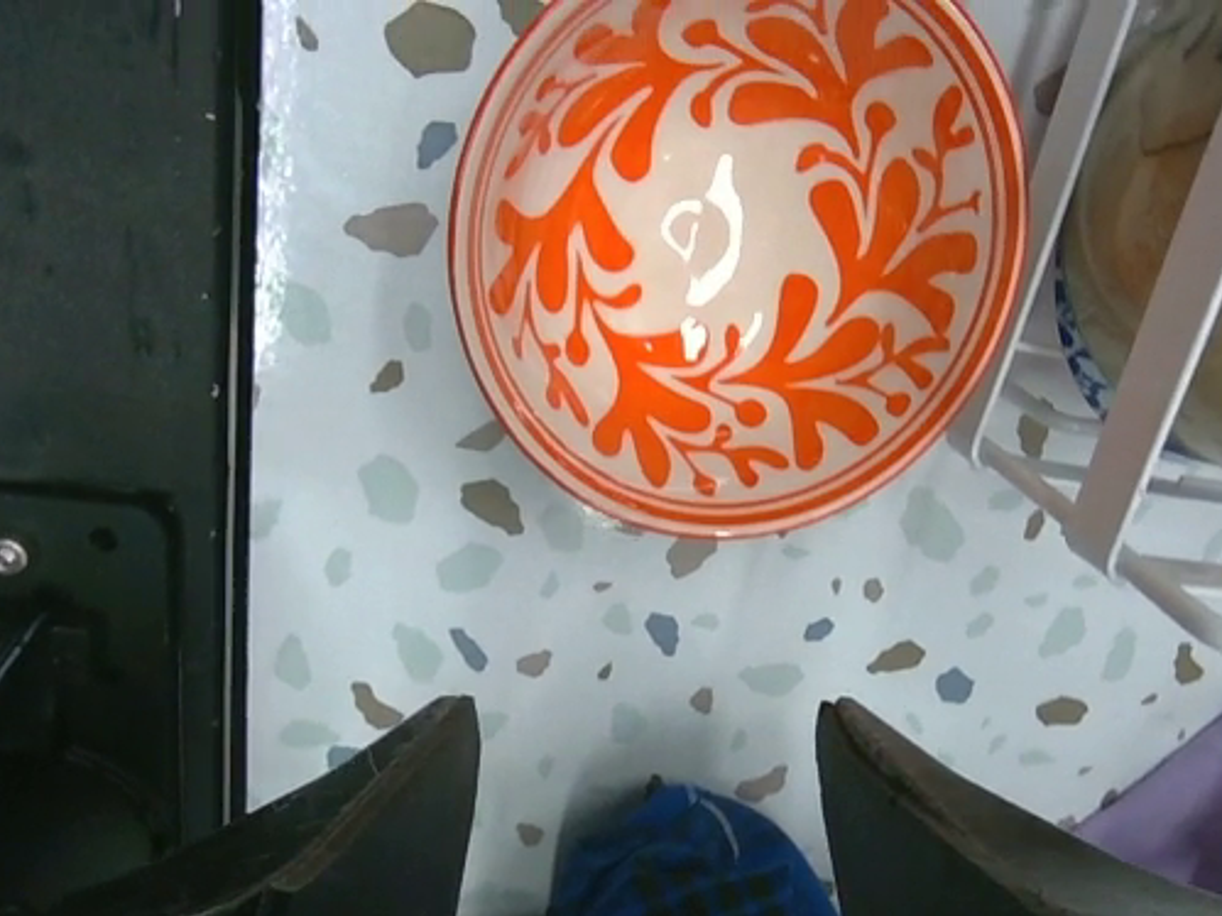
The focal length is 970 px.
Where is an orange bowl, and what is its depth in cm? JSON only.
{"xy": [743, 221], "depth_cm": 22.7}
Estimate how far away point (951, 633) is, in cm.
31.1
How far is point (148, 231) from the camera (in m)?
0.214
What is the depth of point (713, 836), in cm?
29.0
